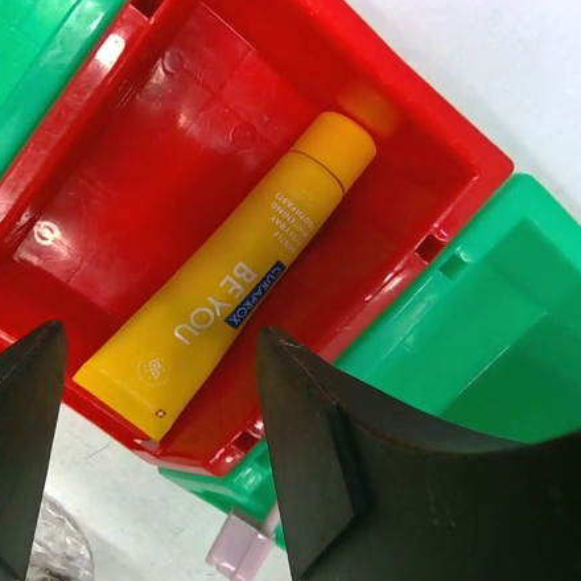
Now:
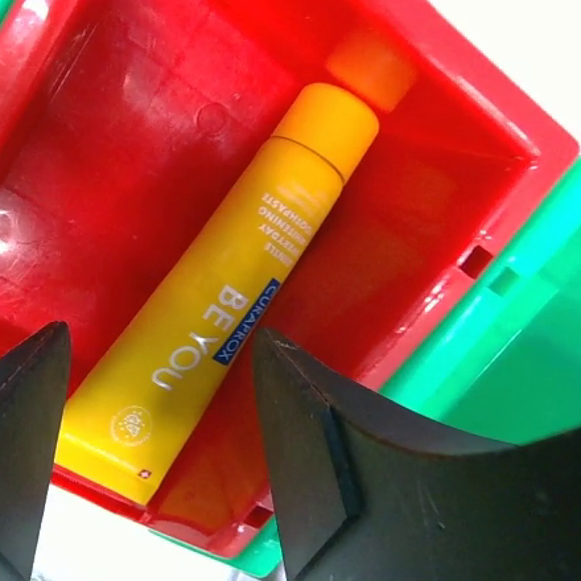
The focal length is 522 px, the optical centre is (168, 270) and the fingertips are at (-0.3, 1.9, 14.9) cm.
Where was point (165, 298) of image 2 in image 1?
[190, 270]
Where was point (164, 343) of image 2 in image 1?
[186, 304]
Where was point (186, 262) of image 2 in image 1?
[211, 243]
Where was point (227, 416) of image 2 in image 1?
[234, 372]
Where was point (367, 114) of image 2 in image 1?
[367, 139]
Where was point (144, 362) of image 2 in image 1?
[169, 319]
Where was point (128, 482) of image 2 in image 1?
[146, 418]
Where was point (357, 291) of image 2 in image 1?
[343, 274]
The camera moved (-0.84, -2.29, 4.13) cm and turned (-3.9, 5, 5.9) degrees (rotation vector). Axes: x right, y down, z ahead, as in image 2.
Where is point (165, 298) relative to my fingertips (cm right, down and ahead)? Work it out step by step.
In image 1: (190, 270)
Lens distortion: small
With the camera's turn undone = (190, 270) rotated by (3.9, -5, -5.9) degrees = (143, 235)
Disparity in y = 235 - 298 = -63 px
Pixels from centre = 235 - 270 = -35 px
Depth = (focal length × move down - pixels from centre × move ahead) / disparity = (522 × (-2.29) - (-35) × 4.13) / (-63) = (-1195.38 - (-144.55)) / (-63) = -1050.83 / (-63) = 16.7 cm
Right of the camera = (x - centre x) × depth / focal length = (165 - 168) × 16.7 / 522 = -0.1 cm
Down from the camera = (y - centre y) × depth / focal length = (298 - 270) × 16.7 / 522 = 0.9 cm
From the fingertips = (right, down, depth) - fingertips = (-0.1, 0.9, 16.7) - (-0.3, 1.9, 14.9) = (0.2, -1.0, 1.8) cm
Between the fingers? no
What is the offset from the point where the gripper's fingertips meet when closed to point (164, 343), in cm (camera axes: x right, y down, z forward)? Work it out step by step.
In image 1: (186, 304)
Lens distortion: small
With the camera's turn undone = (186, 304) rotated by (3.9, -5, -5.9) degrees = (142, 269)
Disparity in y = 269 - 343 = -74 px
Pixels from centre = 269 - 270 = -1 px
Depth = (focal length × move down - pixels from centre × move ahead) / disparity = (522 × (-2.29) - (-1) × 4.13) / (-74) = (-1195.38 - (-4.13)) / (-74) = -1191.25 / (-74) = 16.1 cm
Right of the camera = (x - centre x) × depth / focal length = (164 - 168) × 16.1 / 522 = -0.1 cm
Down from the camera = (y - centre y) × depth / focal length = (343 - 270) × 16.1 / 522 = 2.3 cm
From the fingertips = (right, down, depth) - fingertips = (-0.1, 2.3, 16.1) - (-0.3, 1.9, 14.9) = (0.2, 0.4, 1.2) cm
Between the fingers? maybe
